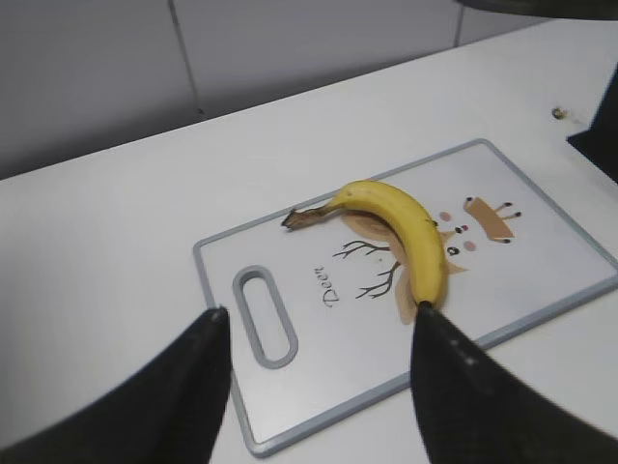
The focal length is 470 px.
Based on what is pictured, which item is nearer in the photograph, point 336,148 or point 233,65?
point 336,148

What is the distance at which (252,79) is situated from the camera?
67.7 cm

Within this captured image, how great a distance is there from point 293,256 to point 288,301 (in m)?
0.052

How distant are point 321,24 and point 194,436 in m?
0.641

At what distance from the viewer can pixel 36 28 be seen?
21.21 inches

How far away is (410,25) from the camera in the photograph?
2.293 ft

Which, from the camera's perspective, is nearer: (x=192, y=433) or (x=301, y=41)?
(x=192, y=433)

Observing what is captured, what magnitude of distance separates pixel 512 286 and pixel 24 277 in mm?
495

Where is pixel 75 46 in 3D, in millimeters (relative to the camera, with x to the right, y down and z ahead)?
(-280, -202, 567)

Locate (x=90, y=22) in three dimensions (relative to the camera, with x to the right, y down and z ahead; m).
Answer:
(-0.257, -0.225, 0.554)

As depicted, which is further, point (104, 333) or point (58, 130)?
point (58, 130)

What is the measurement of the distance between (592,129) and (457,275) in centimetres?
26.0

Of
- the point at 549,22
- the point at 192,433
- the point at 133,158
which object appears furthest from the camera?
the point at 549,22

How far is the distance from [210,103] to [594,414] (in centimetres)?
57.5

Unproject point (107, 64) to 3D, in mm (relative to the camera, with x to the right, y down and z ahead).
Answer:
(-254, -190, 594)

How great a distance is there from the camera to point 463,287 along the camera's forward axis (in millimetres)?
446

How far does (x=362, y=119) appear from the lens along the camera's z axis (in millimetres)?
629

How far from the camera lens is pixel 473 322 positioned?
1.388 feet

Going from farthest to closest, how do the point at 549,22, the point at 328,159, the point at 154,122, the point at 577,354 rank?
the point at 549,22
the point at 154,122
the point at 328,159
the point at 577,354

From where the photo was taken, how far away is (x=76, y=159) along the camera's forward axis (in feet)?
2.072

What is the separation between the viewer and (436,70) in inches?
27.00

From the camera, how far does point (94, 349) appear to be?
1.460ft

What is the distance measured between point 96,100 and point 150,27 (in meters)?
0.122
